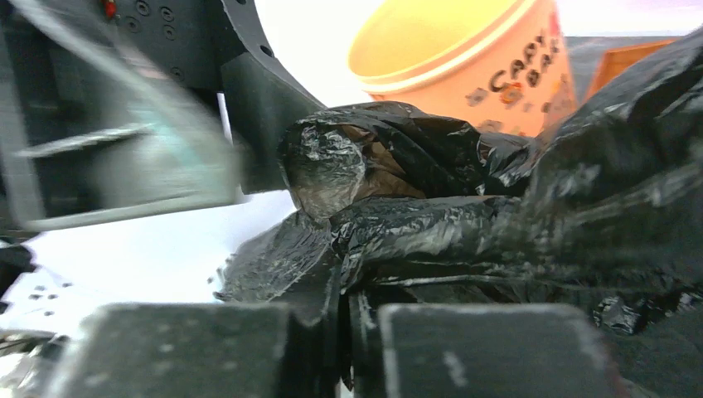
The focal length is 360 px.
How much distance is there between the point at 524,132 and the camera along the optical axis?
0.394 meters

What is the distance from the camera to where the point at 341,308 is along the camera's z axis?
3.14 inches

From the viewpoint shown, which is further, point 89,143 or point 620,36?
point 620,36

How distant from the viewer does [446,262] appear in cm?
10.6

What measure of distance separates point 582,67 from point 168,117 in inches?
24.60

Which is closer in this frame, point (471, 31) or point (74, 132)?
point (74, 132)

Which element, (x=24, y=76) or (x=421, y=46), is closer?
(x=24, y=76)

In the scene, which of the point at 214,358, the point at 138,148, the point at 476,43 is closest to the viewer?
the point at 214,358

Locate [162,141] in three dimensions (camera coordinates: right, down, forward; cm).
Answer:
(-4.9, -1.5, 9.3)

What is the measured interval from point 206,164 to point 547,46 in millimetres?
378

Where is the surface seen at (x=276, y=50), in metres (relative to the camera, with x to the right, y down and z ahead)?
(-0.146, -0.297, 0.709)

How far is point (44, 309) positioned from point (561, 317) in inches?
20.58

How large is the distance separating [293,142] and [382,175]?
0.039 metres

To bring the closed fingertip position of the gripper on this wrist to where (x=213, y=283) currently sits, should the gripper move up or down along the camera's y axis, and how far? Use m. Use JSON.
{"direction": "down", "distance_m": 0.170}

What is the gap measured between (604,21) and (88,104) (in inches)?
27.30

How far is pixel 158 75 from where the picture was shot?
9.6 centimetres

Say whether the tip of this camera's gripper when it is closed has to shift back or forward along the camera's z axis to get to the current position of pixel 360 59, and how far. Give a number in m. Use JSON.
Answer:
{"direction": "forward", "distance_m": 0.311}

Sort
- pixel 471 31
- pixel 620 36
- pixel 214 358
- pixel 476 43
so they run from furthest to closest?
pixel 620 36
pixel 471 31
pixel 476 43
pixel 214 358

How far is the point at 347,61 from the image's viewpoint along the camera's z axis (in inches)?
17.41

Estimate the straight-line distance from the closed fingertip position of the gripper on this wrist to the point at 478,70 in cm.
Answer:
25.8

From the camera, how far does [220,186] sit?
3.36 inches

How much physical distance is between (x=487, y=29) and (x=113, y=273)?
2.531ft

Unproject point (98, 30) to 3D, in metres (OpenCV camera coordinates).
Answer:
(-0.073, -0.049, 0.102)

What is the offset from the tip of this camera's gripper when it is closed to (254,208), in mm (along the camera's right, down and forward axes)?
(-215, 2, 663)

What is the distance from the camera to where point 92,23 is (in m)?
0.104

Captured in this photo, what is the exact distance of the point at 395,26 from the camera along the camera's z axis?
1.598ft

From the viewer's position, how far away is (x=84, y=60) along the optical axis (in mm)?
106
